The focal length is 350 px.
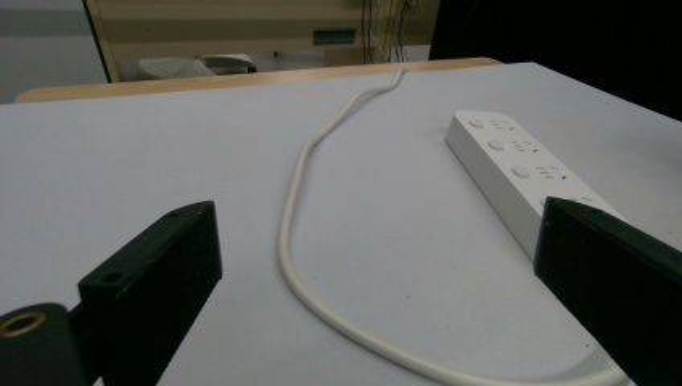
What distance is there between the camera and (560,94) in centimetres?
53.6

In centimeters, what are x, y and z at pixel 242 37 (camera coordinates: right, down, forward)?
(-37.9, -60.3, 135.1)

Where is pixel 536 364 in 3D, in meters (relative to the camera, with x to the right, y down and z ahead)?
(0.104, 0.091, 0.182)

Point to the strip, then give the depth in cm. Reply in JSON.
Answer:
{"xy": [521, 172], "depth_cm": 27.4}

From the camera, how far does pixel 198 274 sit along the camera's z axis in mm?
84

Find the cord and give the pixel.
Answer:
[288,209]

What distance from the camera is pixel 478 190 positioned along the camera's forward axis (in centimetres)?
30.5

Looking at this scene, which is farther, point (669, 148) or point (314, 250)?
point (669, 148)

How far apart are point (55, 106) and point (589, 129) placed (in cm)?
60.8

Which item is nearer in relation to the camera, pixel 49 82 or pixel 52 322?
pixel 52 322

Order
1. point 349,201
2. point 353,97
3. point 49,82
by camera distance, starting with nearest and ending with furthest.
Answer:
1. point 349,201
2. point 353,97
3. point 49,82

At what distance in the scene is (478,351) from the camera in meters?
0.18

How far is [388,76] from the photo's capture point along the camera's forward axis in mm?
501

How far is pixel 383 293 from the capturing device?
207 mm

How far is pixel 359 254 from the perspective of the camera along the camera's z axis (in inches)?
9.05

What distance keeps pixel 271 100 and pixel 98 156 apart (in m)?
0.18

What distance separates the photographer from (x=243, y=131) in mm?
340

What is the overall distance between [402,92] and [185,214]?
1.389 ft

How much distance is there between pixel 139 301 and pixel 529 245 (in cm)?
25.1
